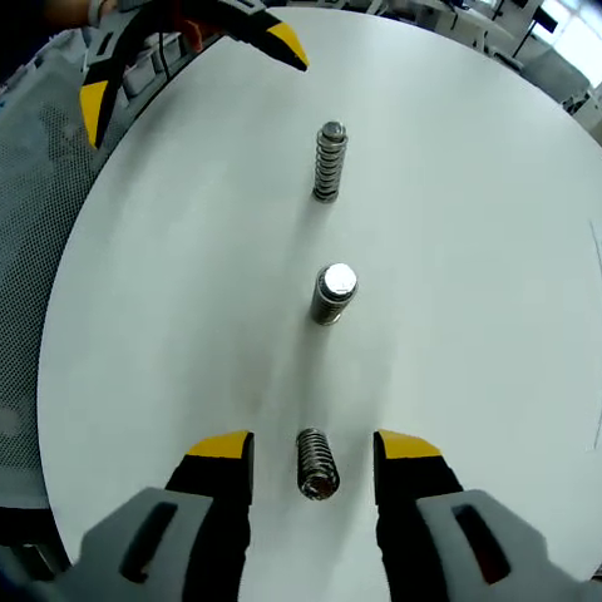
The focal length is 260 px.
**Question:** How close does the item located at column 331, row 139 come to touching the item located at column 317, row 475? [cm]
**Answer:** 13.8 cm

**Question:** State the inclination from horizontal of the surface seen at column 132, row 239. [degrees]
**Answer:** 0 deg

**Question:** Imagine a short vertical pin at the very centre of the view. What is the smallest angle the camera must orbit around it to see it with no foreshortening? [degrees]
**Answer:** 78 deg

